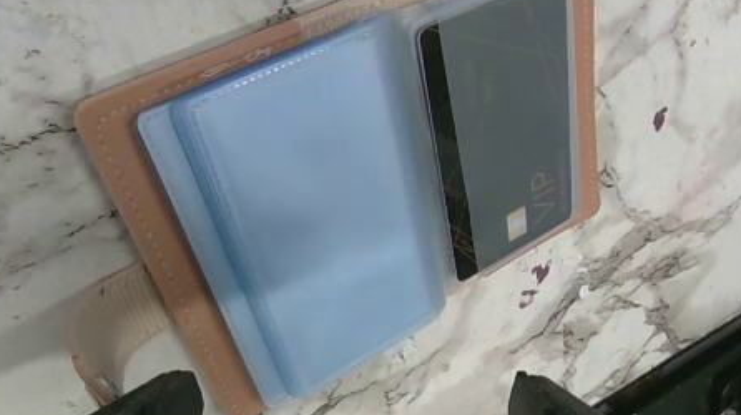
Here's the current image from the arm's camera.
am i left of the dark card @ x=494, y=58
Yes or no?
yes
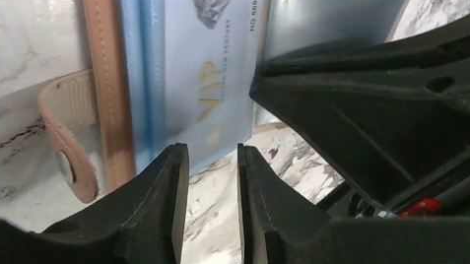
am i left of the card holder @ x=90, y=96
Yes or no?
no
